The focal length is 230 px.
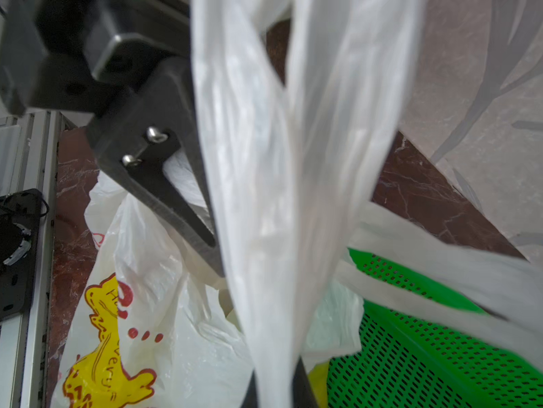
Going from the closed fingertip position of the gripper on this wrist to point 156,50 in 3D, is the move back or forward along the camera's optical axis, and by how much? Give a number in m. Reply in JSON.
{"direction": "back", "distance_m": 0.024}

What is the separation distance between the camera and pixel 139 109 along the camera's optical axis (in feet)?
0.28

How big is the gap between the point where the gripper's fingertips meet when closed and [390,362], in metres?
0.29

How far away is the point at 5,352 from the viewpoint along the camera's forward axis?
0.29m

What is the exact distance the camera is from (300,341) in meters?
0.08

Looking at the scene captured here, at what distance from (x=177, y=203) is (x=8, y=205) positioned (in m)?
0.46

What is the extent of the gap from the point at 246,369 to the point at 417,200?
43.0 cm

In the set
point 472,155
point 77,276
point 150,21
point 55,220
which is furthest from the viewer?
point 472,155

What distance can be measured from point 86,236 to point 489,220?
0.73 meters

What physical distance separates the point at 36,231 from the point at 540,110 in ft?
2.63

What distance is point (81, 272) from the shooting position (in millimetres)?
342

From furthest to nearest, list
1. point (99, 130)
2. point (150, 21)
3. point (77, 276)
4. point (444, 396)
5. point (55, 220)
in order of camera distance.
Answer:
point (55, 220)
point (77, 276)
point (444, 396)
point (99, 130)
point (150, 21)

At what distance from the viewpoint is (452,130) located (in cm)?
46.3

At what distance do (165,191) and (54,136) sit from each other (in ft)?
1.83

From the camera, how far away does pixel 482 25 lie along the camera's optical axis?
14.82 inches

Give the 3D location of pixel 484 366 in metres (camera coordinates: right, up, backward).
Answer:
(0.252, -0.179, -0.263)

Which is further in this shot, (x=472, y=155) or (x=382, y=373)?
(x=472, y=155)

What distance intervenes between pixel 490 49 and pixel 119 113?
1.815 feet

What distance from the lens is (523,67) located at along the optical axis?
34.6 centimetres

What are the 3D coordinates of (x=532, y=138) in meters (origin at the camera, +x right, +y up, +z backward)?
(0.422, 0.099, -0.359)

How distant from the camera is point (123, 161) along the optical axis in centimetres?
10.1

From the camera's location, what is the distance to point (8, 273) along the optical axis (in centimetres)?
32.7

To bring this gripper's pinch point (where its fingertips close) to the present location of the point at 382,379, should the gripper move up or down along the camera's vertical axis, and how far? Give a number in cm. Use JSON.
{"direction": "down", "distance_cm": 15.4}

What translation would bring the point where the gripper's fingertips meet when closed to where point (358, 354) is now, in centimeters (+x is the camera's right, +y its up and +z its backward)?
(11.3, -13.5, -20.4)

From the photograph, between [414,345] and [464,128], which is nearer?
[414,345]

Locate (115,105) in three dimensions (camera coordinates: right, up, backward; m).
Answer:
(-0.062, 0.037, -0.093)

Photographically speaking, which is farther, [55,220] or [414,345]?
[55,220]
